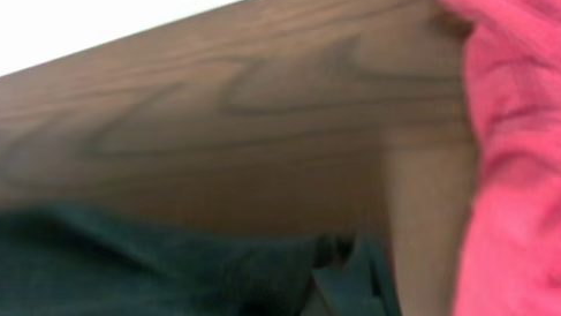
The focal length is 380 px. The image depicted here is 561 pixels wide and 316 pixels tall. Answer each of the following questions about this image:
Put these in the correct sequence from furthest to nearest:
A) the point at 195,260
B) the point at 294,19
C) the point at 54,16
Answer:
the point at 54,16 > the point at 294,19 > the point at 195,260

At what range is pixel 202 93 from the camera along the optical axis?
0.305m

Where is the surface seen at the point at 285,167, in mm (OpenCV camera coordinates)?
(4, 7, 269)

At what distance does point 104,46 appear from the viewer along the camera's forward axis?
352mm

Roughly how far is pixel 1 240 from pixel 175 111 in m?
0.197

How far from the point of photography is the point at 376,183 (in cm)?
24.7

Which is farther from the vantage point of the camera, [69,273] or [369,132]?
[69,273]

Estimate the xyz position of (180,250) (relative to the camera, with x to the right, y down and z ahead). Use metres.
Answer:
(-0.074, 0.069, 0.277)

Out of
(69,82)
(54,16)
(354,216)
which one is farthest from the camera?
(69,82)

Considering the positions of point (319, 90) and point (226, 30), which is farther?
point (226, 30)

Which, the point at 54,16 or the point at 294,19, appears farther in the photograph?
the point at 54,16

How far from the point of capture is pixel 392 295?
228 mm

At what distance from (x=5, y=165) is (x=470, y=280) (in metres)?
0.401

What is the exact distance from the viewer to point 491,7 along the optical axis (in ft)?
0.754

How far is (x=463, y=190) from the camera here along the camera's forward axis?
0.230 meters

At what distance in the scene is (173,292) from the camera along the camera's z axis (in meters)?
0.273

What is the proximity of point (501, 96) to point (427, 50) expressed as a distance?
59mm

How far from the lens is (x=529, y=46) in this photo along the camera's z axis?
221 mm

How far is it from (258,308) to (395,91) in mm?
217

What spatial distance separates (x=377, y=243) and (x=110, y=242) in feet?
0.679

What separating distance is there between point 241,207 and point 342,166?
0.258 feet

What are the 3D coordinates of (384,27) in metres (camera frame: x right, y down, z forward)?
(0.076, -0.095, 0.272)

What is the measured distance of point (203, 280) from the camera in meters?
0.268
